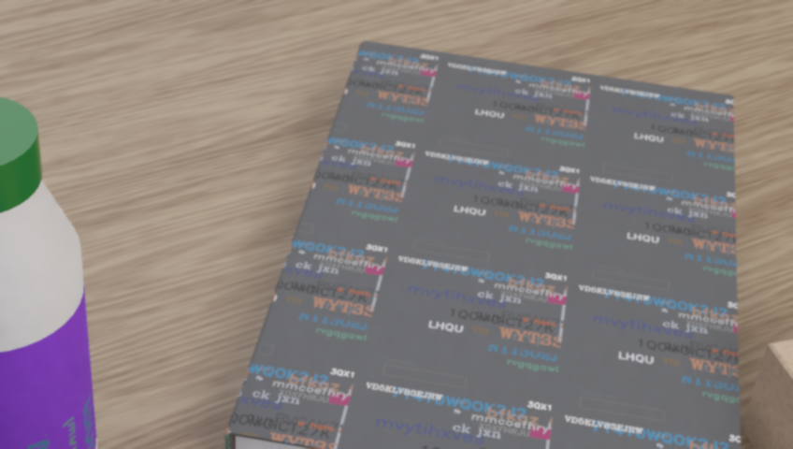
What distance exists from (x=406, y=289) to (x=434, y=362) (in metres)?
0.032

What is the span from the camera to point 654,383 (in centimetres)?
43.9

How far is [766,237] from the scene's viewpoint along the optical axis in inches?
20.61

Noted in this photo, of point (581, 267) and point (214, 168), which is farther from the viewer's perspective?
point (214, 168)

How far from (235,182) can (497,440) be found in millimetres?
156

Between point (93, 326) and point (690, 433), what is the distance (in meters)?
0.184

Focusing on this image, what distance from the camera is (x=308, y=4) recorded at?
0.622 meters

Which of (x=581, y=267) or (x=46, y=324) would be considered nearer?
(x=46, y=324)

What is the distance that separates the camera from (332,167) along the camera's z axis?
0.509m

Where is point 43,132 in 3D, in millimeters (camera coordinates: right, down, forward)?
(-127, -33, 541)

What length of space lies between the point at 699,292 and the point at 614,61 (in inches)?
6.24

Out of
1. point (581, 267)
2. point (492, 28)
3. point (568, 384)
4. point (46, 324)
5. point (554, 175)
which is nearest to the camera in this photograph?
point (46, 324)

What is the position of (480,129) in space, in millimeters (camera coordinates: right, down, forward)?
(30, -34, 532)

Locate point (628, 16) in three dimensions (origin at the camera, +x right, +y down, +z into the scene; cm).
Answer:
(9.8, -8.7, 63.3)

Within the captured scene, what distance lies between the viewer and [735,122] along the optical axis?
0.577 m

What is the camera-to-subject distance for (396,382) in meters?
0.433

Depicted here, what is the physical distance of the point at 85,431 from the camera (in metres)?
0.395

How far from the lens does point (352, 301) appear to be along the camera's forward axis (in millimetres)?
458

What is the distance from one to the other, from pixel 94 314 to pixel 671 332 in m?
0.178

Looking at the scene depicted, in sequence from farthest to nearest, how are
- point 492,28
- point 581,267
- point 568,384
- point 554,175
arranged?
1. point 492,28
2. point 554,175
3. point 581,267
4. point 568,384

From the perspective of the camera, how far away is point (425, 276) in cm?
46.9

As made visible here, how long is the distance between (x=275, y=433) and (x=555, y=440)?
0.078 m

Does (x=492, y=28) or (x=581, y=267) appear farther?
(x=492, y=28)
